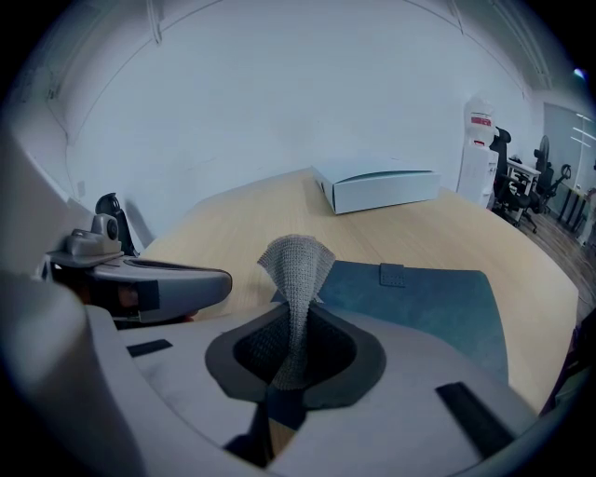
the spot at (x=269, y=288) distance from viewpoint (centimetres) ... 16.0
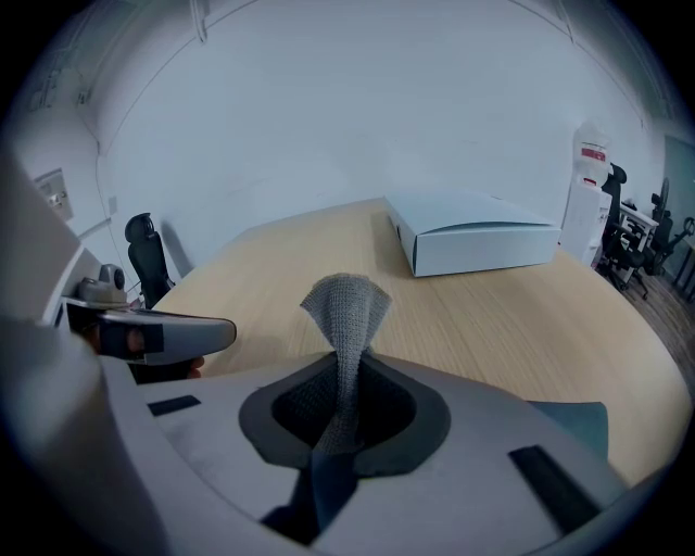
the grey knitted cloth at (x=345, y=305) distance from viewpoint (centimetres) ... 10.2
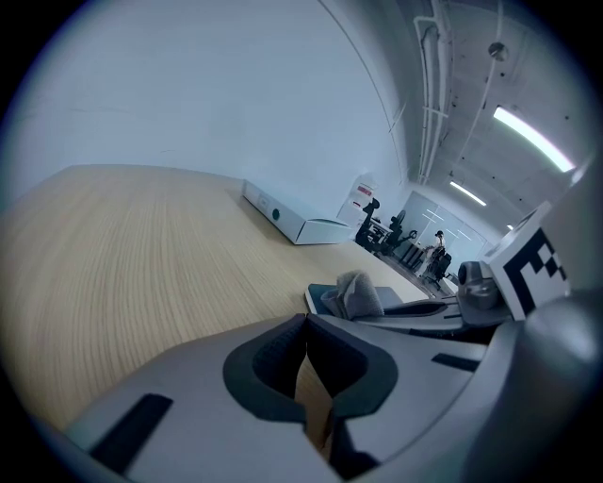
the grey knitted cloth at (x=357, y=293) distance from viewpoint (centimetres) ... 13.0
